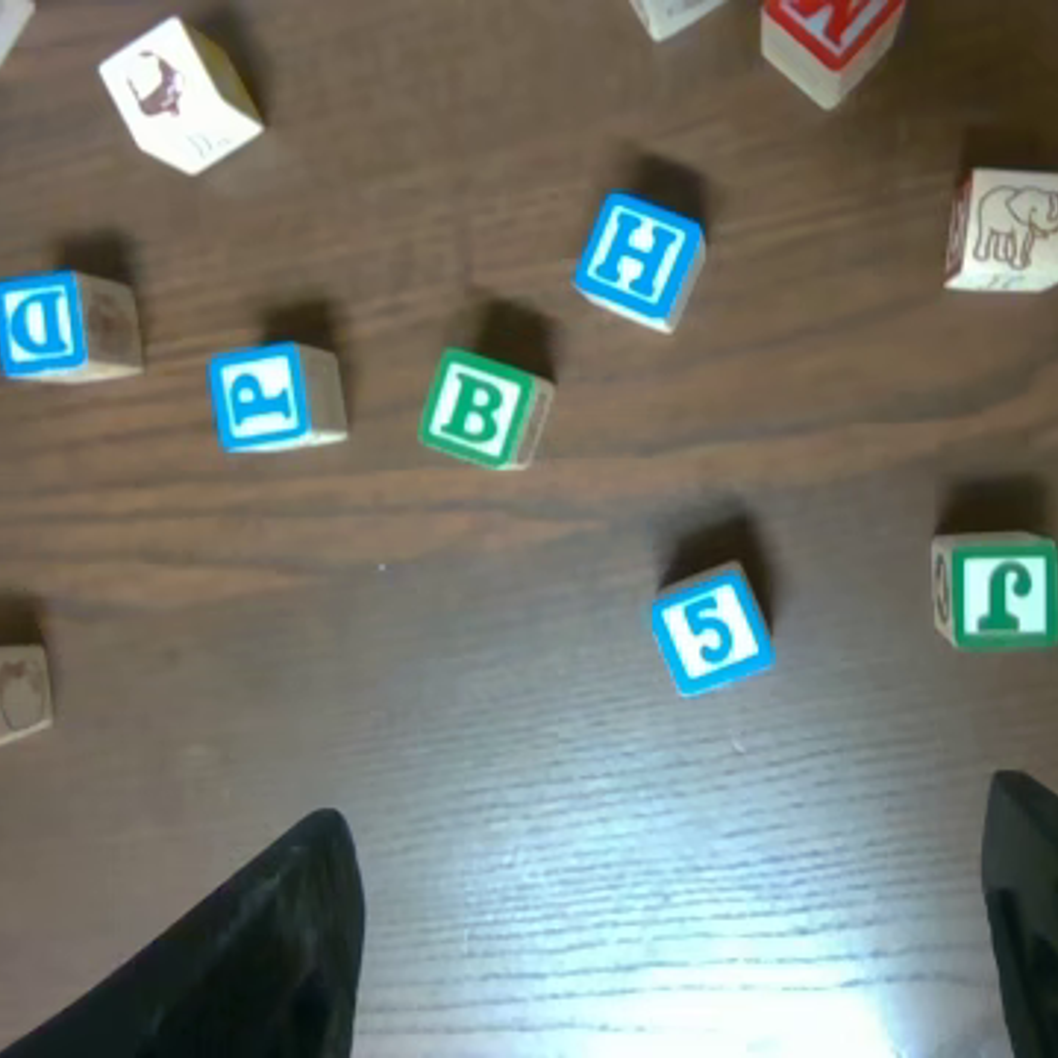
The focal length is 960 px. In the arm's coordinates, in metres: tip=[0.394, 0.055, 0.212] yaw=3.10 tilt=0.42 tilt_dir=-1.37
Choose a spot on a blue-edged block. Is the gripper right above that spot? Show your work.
Blue-edged block: at (706, 618)
Where the gripper would land: (717, 631)
Gap right in the picture ≈ -0.003 m
Gap up in the picture ≈ 0.004 m
Picture right, in the arm's axes = (cos(yaw), sin(yaw)) = (cos(3.10), sin(3.10)) = (-0.999, 0.042)
Picture up, in the arm's axes = (-sin(yaw), cos(yaw)) = (-0.042, -0.999)
Move = gap right × picture right + gap up × picture up = -0.003 × (-0.999, 0.042) + 0.004 × (-0.042, -0.999) = (0.003, -0.004) m
New position = tip + move = (0.394, 0.055) + (0.003, -0.004) = (0.397, 0.051) m
Distance to move = √(0.003² + (-0.004)²) = 0.005 m
Lined up (within 0.02 m)? 0.005 < 0.02, so yes
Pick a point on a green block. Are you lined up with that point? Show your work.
Green block: at (994, 571)
Where the gripper would land: (717, 631)
Gap right in the picture ≈ 0.079 m
Gap up in the picture ≈ 0.019 m
Picture right, in the arm's axes = (cos(yaw), sin(yaw)) = (cos(3.10), sin(3.10)) = (-0.999, 0.042)
Picture up, in the arm's axes = (-sin(yaw), cos(yaw)) = (-0.042, -0.999)
Move = gap right × picture right + gap up × picture up = 0.079 × (-0.999, 0.042) + 0.019 × (-0.042, -0.999) = (-0.080, -0.016) m
New position = tip + move = (0.394, 0.055) + (-0.080, -0.016) = (0.314, 0.039) m
Distance to move = √((-0.080)² + (-0.016)²) = 0.082 m
Lined up (within 0.02 m)? 0.082 ≥ 0.02, so no
